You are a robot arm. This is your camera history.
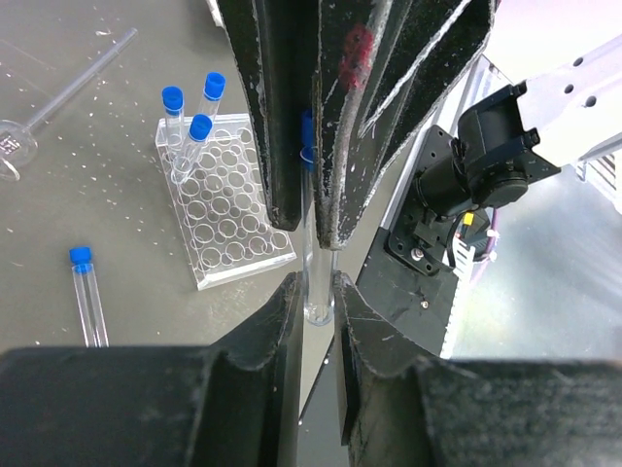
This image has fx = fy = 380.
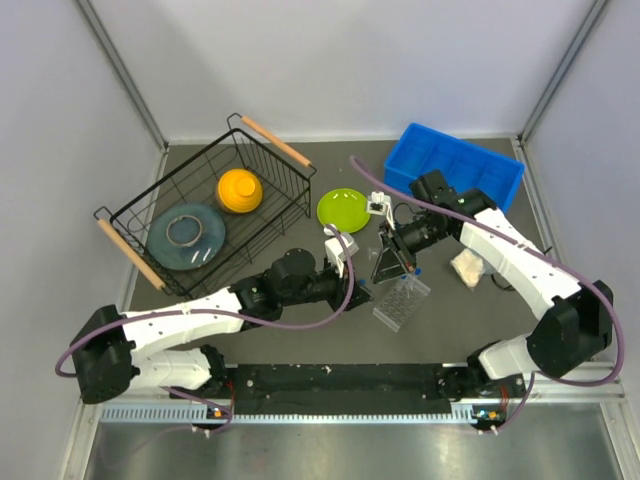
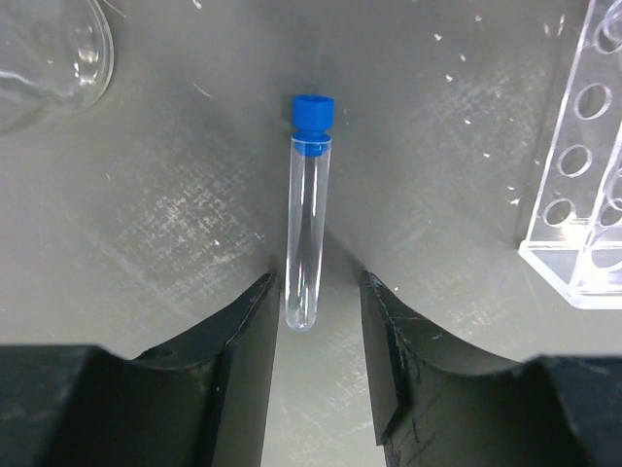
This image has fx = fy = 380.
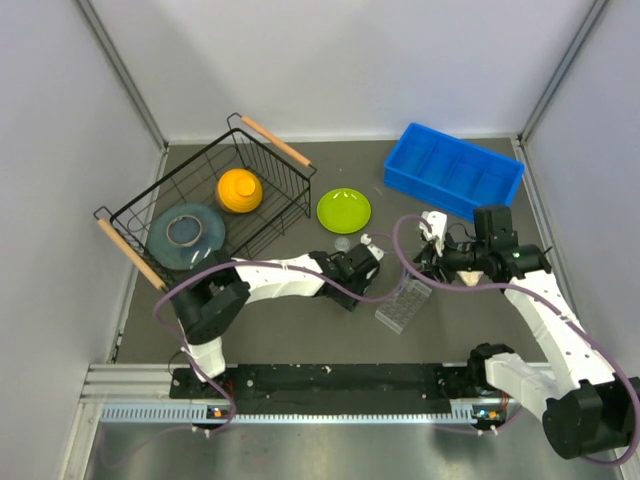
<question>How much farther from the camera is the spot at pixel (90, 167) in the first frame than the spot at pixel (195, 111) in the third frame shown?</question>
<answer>16.5cm</answer>
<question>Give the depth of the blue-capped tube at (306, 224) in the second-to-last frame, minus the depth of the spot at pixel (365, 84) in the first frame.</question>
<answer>5.5cm</answer>
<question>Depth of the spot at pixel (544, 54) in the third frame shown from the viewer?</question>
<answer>11.7cm</answer>
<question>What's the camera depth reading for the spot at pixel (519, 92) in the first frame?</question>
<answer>30.8cm</answer>
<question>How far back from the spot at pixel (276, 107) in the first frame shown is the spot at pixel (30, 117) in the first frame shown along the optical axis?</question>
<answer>18.6cm</answer>
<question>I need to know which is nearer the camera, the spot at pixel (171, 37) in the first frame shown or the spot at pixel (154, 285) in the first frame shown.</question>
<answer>The spot at pixel (154, 285) in the first frame shown</answer>
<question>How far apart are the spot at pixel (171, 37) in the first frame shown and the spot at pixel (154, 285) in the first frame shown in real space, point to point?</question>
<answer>23.5cm</answer>
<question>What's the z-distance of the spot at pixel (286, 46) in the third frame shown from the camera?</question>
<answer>11.5cm</answer>
